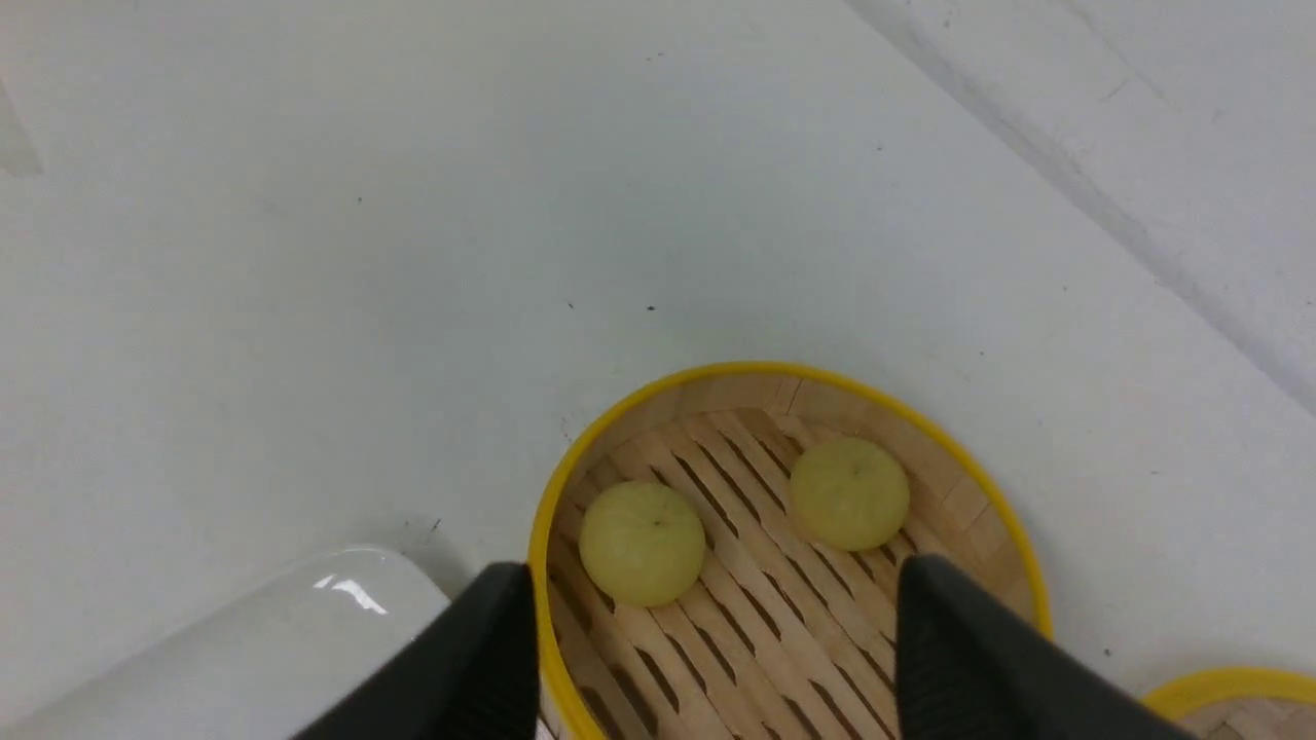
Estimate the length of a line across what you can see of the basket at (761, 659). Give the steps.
True size ~ 22.0 cm
Edge pixels: (529, 552), (1030, 549)
Apparent size = sqrt((1030 - 529)**2 + (552 - 549)**2) = 501 px
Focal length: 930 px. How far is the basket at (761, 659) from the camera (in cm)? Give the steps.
Depth = focal length * true size / apparent size = 930 * 22.0 / 501 = 40.8 cm
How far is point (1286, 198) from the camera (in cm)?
56.6
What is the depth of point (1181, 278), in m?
0.638
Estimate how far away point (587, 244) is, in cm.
58.2
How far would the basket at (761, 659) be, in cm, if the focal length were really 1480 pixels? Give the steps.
Depth = focal length * true size / apparent size = 1480 * 22.0 / 501 = 65.0 cm
